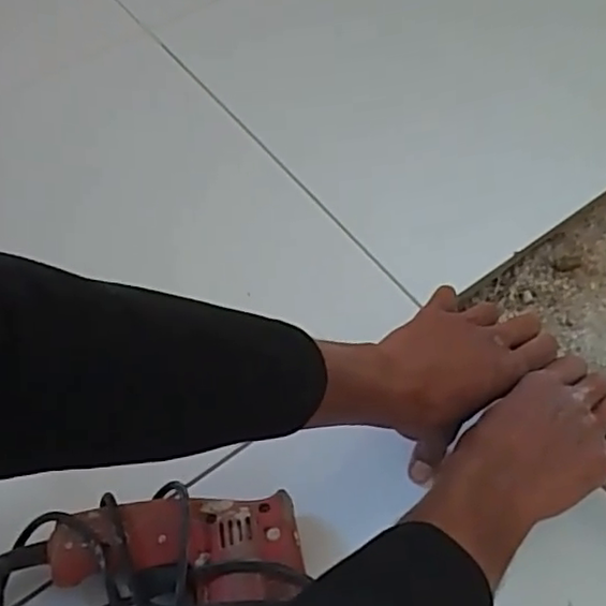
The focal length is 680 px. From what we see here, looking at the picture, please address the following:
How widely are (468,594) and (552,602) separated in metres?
0.224

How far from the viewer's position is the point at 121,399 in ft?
0.895

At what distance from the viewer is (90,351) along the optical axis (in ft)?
0.817

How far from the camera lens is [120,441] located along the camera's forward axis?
28.6 centimetres

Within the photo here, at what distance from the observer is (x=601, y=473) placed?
0.422 metres

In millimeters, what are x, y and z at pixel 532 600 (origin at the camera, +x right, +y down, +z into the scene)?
(160, 208, 468)

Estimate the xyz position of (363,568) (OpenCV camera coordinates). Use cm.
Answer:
(2.5, 11.3, 28.6)

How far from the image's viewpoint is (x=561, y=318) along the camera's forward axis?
66.0 cm

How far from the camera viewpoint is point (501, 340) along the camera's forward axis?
477mm

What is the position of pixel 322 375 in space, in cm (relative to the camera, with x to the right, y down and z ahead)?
(1.0, 3.8, 34.7)

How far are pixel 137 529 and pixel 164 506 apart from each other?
2.4 cm

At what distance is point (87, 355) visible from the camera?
0.818 feet

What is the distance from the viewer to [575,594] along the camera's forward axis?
47.1cm

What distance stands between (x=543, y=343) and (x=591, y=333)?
0.612 ft

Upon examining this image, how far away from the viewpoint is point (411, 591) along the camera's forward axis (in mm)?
280
